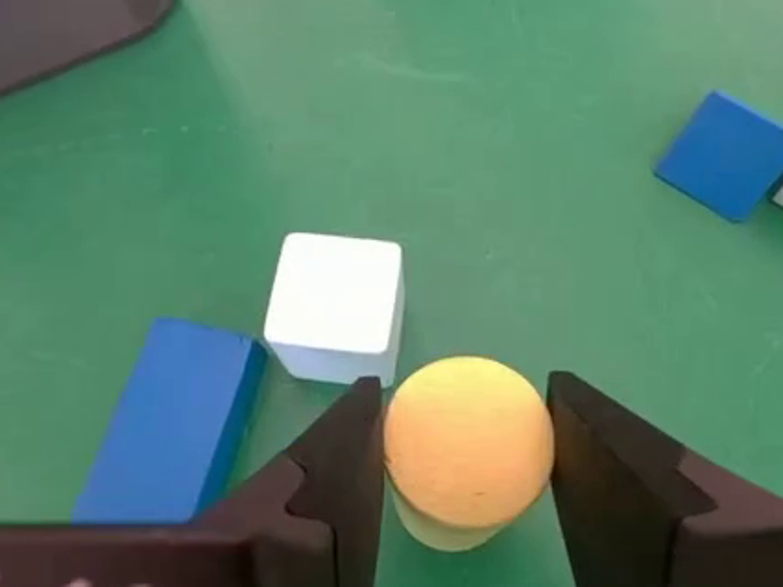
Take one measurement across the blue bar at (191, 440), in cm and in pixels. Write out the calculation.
True size ≈ 3.2 cm
Edges: (115, 409), (234, 459)
Apparent size = √((234 − 115)² + (459 − 409)²) = 129 px
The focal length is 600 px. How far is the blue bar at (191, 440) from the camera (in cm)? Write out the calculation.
Depth = focal length × true size ÷ apparent size = 600 × 3.2 ÷ 129 = 14.9 cm
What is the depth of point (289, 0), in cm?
22.0
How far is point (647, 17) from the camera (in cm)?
21.0
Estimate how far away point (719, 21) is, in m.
0.21
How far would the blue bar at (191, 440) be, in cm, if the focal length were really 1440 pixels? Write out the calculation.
Depth = focal length × true size ÷ apparent size = 1440 × 3.2 ÷ 129 = 35.7 cm
